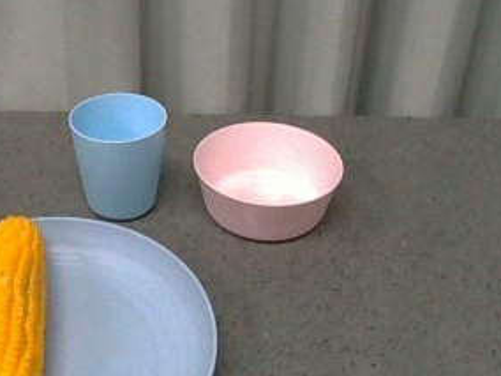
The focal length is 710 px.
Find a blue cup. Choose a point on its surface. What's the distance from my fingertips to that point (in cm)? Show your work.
Where the fingertips would meet: at (215, 290), depth ≈ 10.0 cm
Blue cup: at (117, 127), depth ≈ 58.8 cm
Forward = object depth - fingertip depth = 58.8 - 10.0 = 48.8 cm
Right of the fingertips ≈ -4.4 cm
Down from the fingertips ≈ -2.6 cm
Total distance = √(forward² + right² + down²) = √(48.8² + (-4.4)² + (-2.6)²) = 49.1 cm
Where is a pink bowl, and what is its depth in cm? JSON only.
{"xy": [270, 177], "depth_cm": 61.3}
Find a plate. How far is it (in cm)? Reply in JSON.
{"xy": [133, 330], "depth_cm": 46.1}
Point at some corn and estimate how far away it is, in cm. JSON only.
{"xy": [0, 362], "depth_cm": 38.1}
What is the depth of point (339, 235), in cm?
55.3
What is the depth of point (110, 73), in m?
0.715
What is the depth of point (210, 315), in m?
0.439
